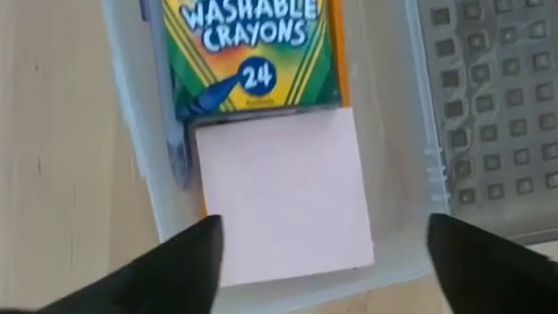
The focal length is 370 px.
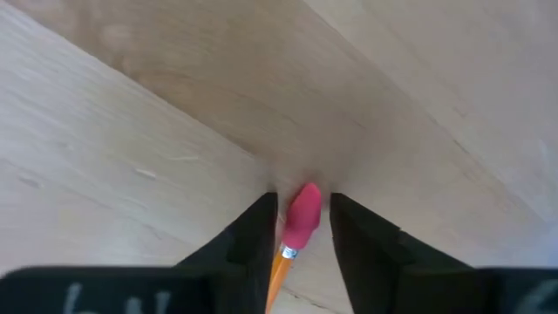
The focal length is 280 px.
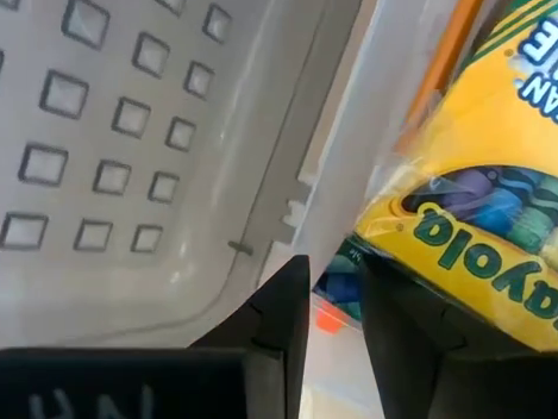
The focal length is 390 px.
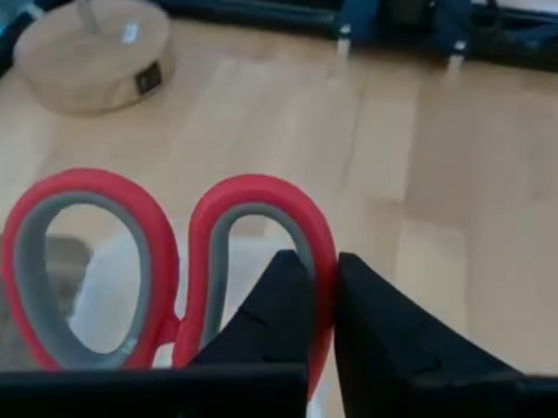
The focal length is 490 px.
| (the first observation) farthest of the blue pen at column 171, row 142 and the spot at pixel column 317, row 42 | The blue pen at column 171, row 142 |
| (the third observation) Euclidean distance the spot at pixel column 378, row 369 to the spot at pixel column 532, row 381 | 5.4 centimetres |
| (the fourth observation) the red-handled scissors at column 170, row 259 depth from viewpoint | 11.9 centimetres |
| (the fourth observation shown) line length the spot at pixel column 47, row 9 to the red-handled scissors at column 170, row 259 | 49.1 centimetres |
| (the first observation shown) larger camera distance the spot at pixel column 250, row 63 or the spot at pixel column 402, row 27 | The spot at pixel column 402, row 27 |
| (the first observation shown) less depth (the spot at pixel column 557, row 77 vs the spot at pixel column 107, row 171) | The spot at pixel column 107, row 171 |
